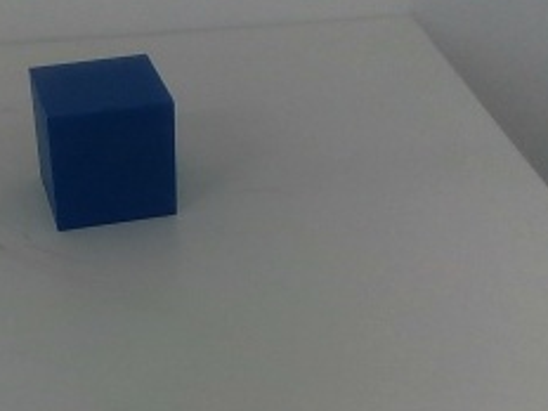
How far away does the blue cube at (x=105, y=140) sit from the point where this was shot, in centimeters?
Its depth is about 42.5 centimeters.
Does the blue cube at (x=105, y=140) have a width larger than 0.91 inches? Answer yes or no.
Yes.
